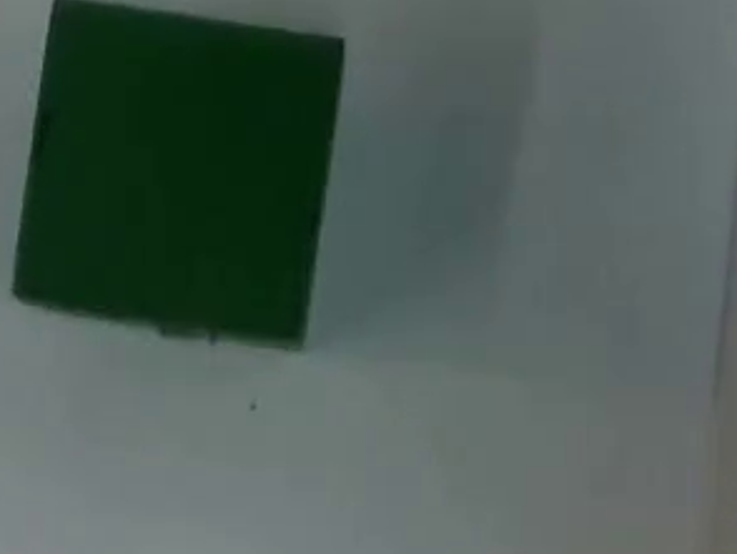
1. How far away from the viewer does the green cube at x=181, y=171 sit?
245 millimeters.
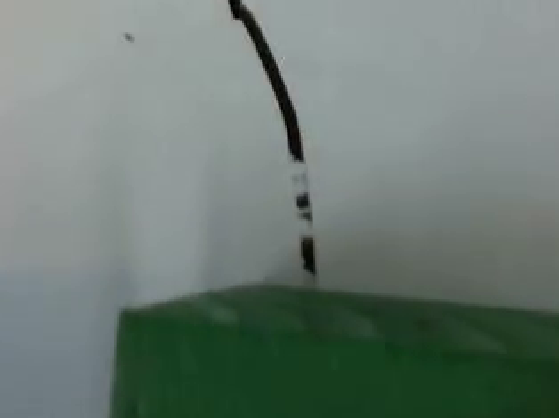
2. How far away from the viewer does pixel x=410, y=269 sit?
151 millimeters.
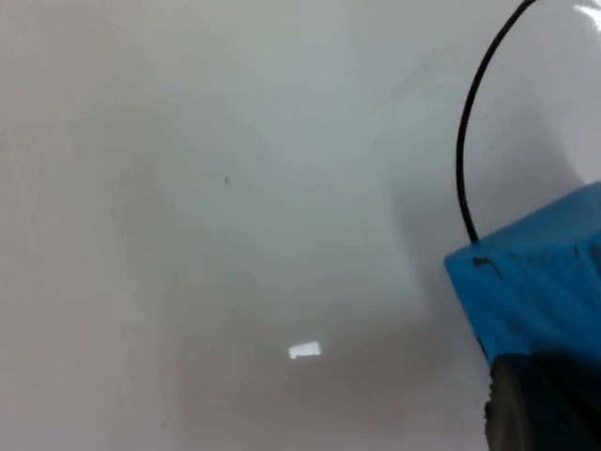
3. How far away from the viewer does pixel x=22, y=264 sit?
129 millimeters.
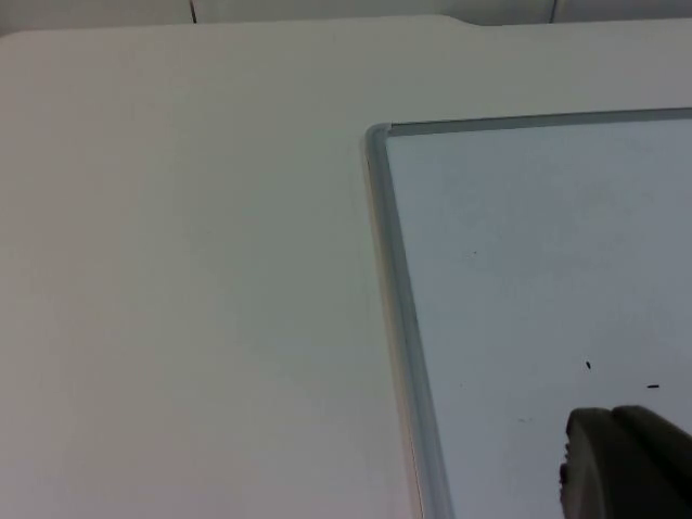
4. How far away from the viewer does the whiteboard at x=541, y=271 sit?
493 millimeters.
